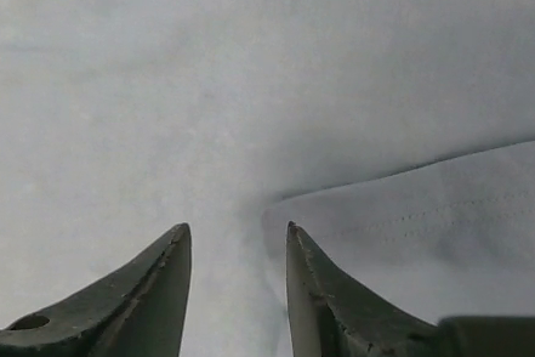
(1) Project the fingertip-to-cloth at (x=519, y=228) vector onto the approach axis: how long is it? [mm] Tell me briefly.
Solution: Roughly 19 mm.
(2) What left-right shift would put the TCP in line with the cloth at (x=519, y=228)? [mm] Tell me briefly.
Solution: Approximately 106 mm to the right.
